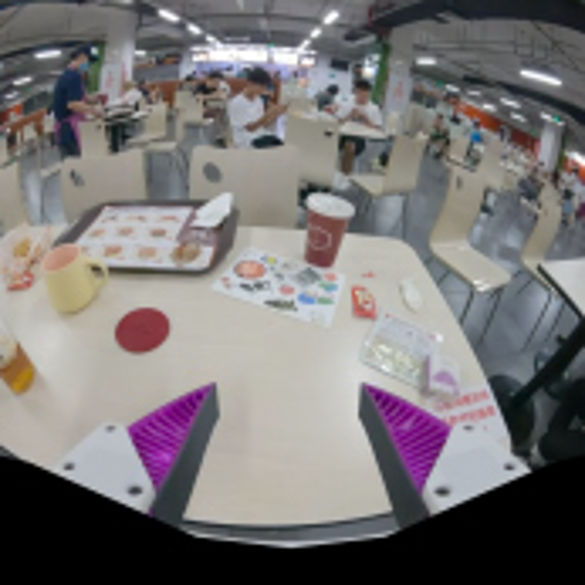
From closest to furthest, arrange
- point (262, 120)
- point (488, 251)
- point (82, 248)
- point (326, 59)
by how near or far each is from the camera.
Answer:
1. point (82, 248)
2. point (262, 120)
3. point (488, 251)
4. point (326, 59)

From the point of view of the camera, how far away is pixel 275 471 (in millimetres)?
282

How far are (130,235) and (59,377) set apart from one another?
0.376m

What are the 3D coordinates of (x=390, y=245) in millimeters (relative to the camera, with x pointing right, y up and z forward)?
(242, 115, 695)

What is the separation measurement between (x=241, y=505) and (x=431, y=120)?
725.5 cm

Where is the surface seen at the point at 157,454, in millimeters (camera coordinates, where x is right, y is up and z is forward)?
(-49, -59, 87)

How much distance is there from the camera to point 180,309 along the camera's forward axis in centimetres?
45.4

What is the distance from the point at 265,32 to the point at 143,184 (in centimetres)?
774.8

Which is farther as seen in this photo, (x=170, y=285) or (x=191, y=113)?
(x=191, y=113)

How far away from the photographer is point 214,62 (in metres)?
5.737

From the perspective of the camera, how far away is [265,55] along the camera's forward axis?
19.155ft

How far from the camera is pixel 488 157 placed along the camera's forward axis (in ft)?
8.956

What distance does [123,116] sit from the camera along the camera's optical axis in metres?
2.102

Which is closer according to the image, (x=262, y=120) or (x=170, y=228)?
(x=170, y=228)

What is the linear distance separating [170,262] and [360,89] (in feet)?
9.606

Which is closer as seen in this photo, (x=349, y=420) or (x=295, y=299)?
(x=349, y=420)

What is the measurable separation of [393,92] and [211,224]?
6.789 m

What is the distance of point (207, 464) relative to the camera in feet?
0.906

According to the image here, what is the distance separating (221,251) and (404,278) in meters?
0.375

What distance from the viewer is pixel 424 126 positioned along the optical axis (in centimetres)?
547.5

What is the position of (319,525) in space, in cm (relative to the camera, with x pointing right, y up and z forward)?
(2.9, -25.5, 24.3)

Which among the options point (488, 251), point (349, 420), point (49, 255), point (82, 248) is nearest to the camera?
point (349, 420)

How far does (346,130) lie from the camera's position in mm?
2050
